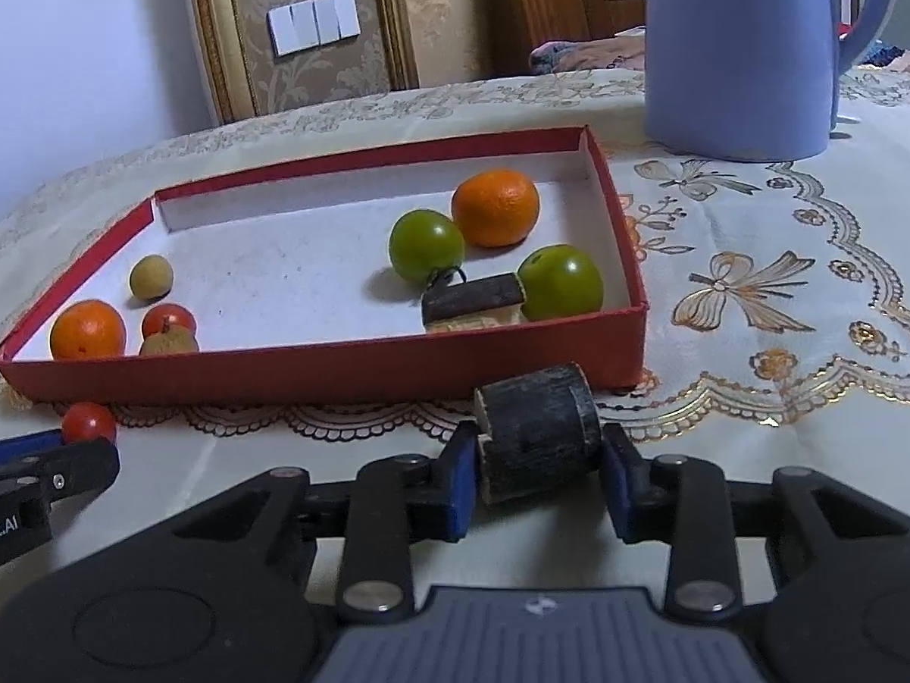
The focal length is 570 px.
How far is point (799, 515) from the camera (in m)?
0.07
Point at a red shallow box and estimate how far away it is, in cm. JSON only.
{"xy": [291, 289], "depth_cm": 27.0}
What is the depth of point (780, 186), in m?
0.32
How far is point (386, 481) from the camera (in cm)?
8.6
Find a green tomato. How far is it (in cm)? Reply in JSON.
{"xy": [426, 241], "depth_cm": 24.2}
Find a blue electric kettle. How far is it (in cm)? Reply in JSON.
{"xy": [745, 53], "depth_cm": 33.3}
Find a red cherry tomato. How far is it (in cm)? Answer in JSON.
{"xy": [165, 313], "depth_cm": 22.2}
